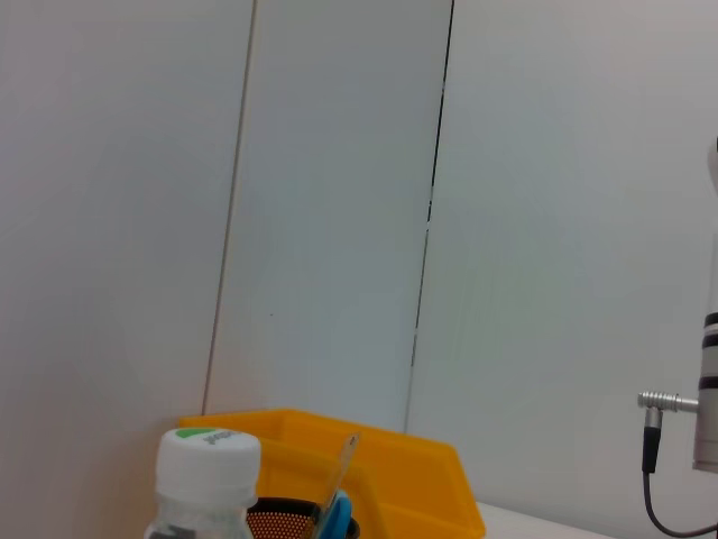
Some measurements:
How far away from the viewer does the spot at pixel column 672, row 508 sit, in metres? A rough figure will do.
0.78
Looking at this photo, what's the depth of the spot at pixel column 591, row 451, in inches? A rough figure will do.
33
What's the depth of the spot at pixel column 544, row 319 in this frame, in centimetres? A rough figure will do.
87
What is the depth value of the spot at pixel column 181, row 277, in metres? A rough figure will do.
0.57
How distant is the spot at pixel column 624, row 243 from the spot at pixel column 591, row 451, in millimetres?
256
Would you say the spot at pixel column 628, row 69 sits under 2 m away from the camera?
Yes.
